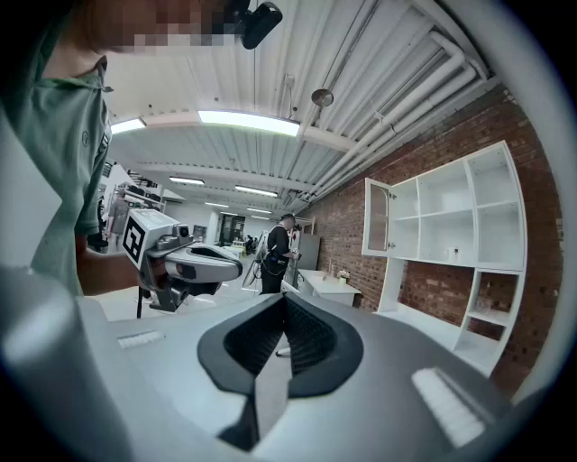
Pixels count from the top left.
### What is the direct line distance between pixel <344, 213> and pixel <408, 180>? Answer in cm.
151.7 cm

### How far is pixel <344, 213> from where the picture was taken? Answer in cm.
238.9 cm

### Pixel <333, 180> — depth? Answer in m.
2.439 m

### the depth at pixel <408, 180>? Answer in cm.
88.1 cm

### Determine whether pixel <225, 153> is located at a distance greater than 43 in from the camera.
yes

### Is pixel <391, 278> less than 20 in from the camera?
no

